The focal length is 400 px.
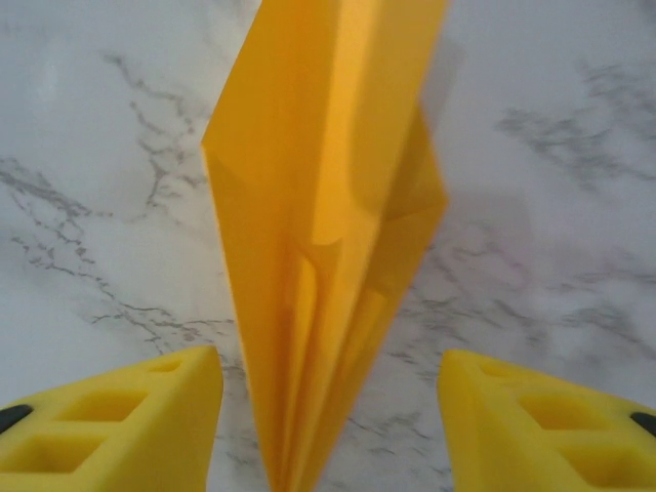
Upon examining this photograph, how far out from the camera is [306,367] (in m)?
0.128

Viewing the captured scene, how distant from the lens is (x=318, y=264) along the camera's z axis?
12.7 centimetres

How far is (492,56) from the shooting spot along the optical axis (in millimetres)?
174

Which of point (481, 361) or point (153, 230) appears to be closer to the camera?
point (481, 361)

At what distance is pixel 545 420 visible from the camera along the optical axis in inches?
2.82

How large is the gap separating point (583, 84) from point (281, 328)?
178 mm

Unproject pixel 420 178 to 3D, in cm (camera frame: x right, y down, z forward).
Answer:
(3.7, -2.6, 16.0)

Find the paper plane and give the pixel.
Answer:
(328, 205)

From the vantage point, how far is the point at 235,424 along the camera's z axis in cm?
14.0

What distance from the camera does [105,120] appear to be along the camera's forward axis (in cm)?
13.5

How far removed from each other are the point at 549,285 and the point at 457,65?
4.07 inches

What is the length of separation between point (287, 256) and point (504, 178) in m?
0.103

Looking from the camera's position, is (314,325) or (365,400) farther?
(365,400)

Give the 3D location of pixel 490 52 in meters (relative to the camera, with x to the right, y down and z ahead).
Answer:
(0.072, -0.084, 0.174)

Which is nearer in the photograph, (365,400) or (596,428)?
(596,428)

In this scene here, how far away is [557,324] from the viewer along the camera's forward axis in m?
0.174

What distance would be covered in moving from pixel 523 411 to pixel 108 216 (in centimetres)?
13.1

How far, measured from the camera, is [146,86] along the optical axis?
13.8cm
